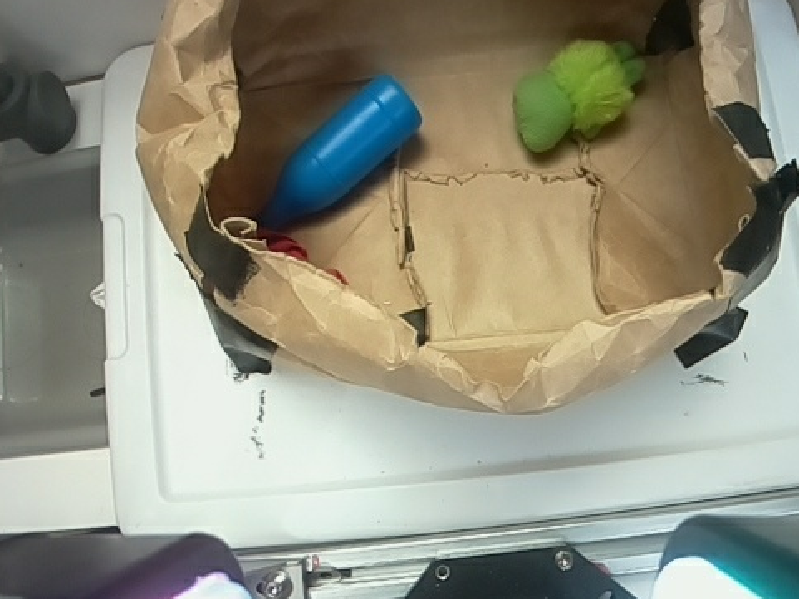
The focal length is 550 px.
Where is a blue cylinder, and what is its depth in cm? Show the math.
Location: (343, 141)
Opposite edges: (314, 135), (356, 184)
Size in the image = sqrt((356 - 314)^2 + (184 - 135)^2) = 65 px
Physical size ≈ 3.1 cm
Distance from the camera = focal length * physical size / size in the image = 550 * 3.1 / 65 = 26.2 cm
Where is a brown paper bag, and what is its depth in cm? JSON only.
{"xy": [497, 326], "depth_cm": 28.6}
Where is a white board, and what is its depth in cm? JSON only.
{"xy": [480, 442], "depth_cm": 28.1}
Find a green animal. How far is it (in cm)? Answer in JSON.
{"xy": [575, 93], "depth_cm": 26.9}
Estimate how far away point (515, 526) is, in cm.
27.9
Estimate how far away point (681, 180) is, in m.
0.291
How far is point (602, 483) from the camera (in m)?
0.278
